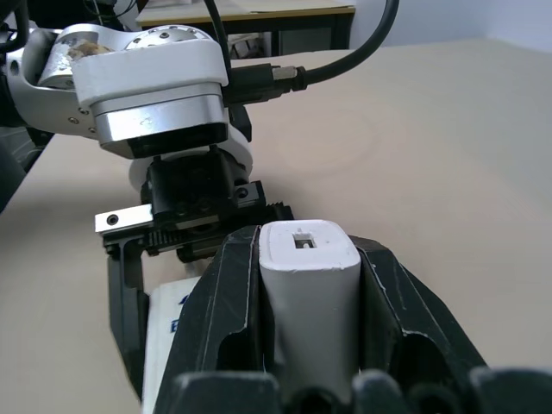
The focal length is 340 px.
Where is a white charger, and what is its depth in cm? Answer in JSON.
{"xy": [307, 302], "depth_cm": 6.9}
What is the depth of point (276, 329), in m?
0.07
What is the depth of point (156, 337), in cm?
12.2
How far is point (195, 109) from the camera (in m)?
0.11
